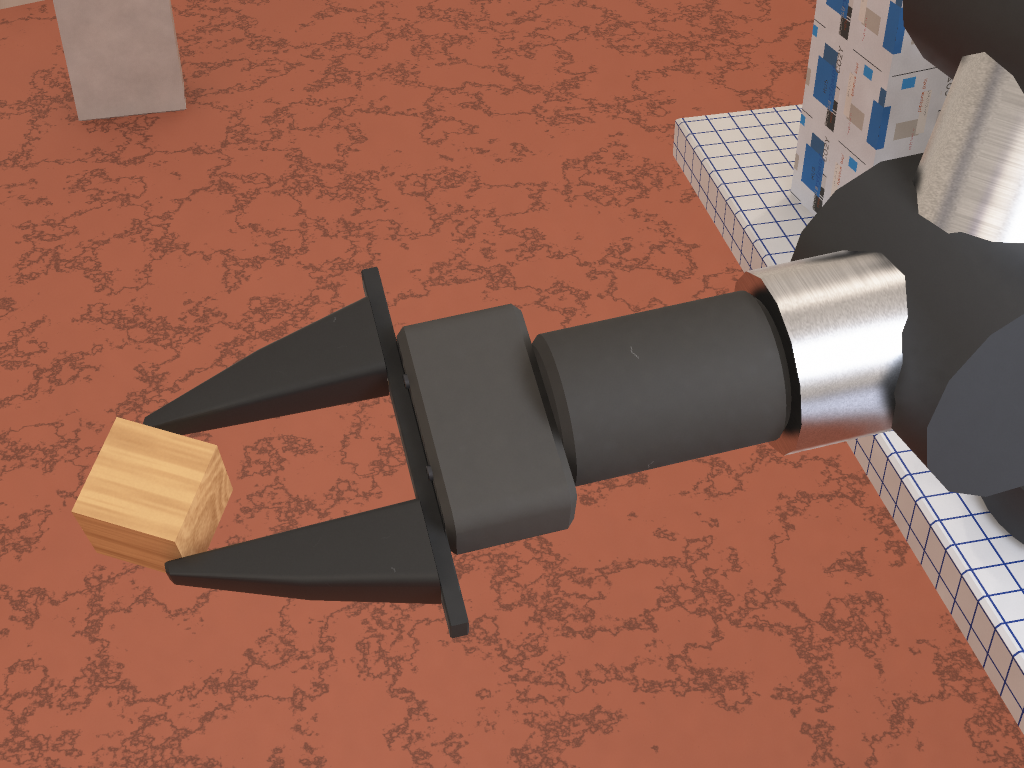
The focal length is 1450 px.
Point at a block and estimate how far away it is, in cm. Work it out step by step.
Pixel: (152, 495)
Edge pixels: (87, 478), (220, 517)
Size in pixels = sqrt((220 - 87)^2 + (517 - 478)^2) = 139 px
True size: about 4.6 cm
Depth = focal length * true size / size in pixels = 1450 * 4.6 / 139 = 48.0 cm
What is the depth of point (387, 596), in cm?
45.4
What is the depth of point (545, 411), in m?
0.468
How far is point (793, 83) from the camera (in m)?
2.798
